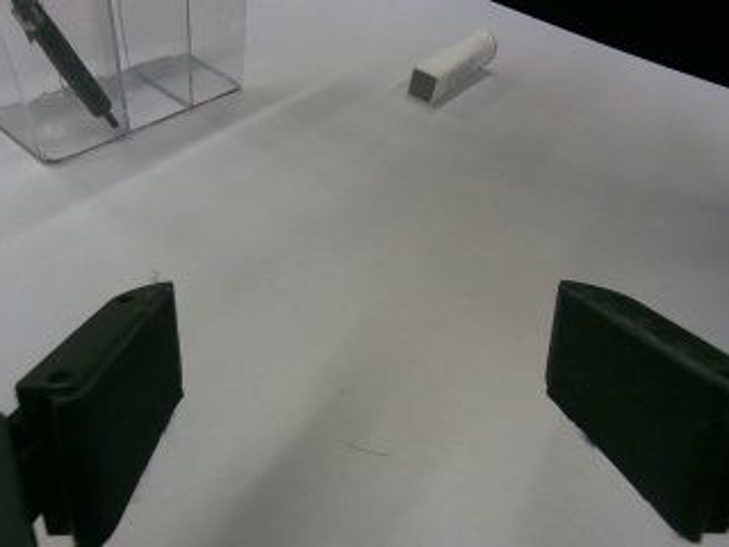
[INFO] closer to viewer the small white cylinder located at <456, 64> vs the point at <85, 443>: point at <85, 443>
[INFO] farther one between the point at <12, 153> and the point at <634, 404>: point at <12, 153>
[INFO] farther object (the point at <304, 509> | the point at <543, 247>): point at <543, 247>
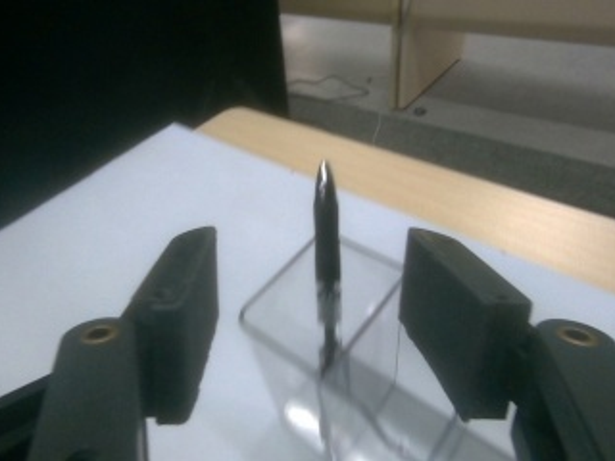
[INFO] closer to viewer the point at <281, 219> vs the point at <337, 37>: point at <281, 219>
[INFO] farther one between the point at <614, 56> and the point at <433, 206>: point at <614, 56>
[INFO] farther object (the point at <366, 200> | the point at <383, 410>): point at <366, 200>
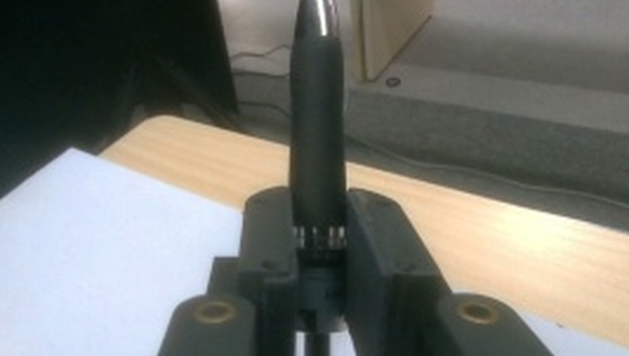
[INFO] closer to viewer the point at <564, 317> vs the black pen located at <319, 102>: black pen located at <319, 102>
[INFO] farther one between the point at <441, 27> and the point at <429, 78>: point at <441, 27>
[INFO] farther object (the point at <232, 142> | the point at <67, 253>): point at <232, 142>
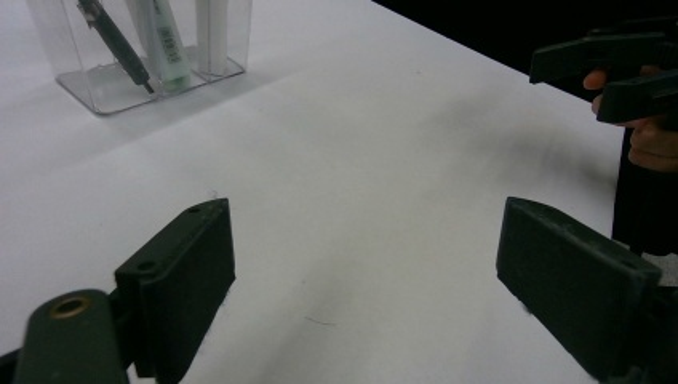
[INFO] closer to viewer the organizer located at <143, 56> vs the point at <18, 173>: point at <18, 173>
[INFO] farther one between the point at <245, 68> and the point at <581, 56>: point at <245, 68>
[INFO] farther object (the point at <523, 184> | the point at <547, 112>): point at <547, 112>
